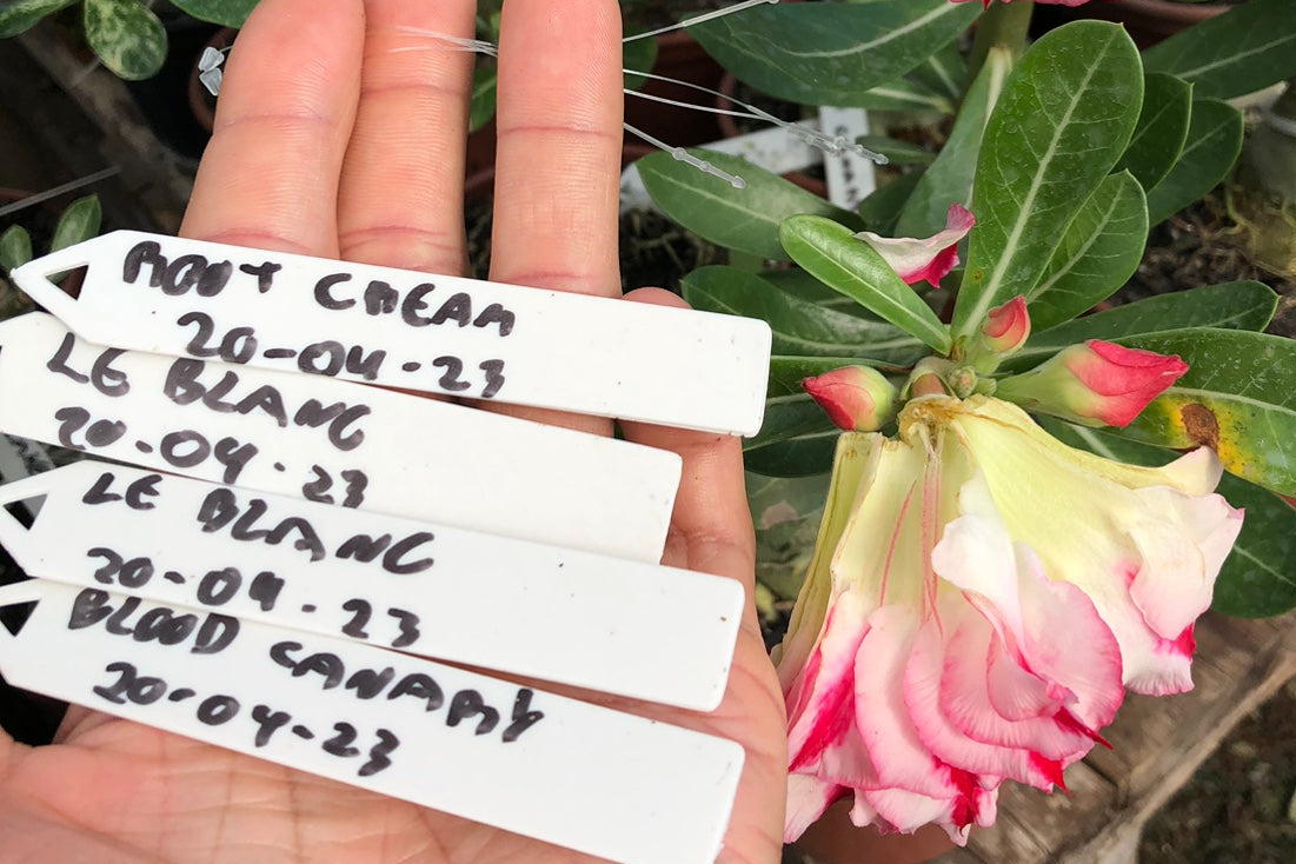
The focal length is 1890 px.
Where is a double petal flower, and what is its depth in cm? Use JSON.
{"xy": [987, 611], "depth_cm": 25.0}
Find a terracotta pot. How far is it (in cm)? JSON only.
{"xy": [870, 843], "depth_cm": 36.4}
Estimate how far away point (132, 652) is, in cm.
29.6
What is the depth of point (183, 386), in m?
0.314
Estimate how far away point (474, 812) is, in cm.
27.4
